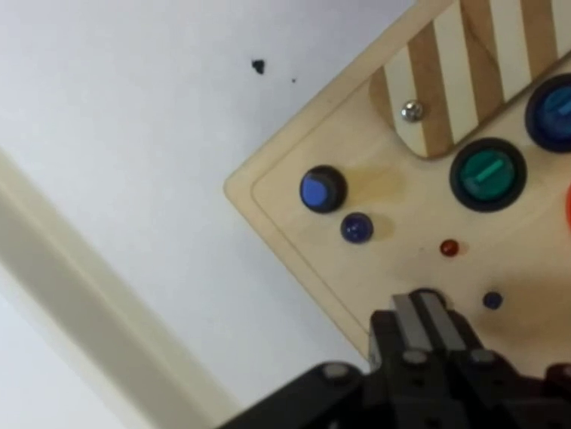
Question: Looking at the green knob @ (489,172), how wide is it? Measure in centimetres.
Answer: 1.6 centimetres

Question: The green knob @ (489,172) — depth? Measure in centimetres.
Answer: 15.6 centimetres

